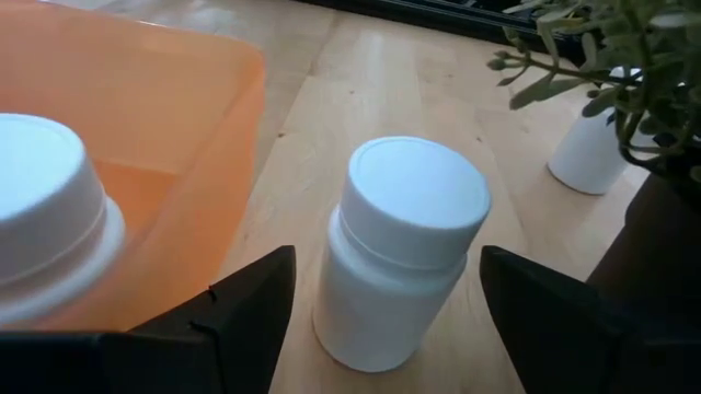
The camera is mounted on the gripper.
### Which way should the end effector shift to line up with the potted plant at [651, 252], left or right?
right

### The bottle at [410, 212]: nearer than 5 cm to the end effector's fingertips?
yes

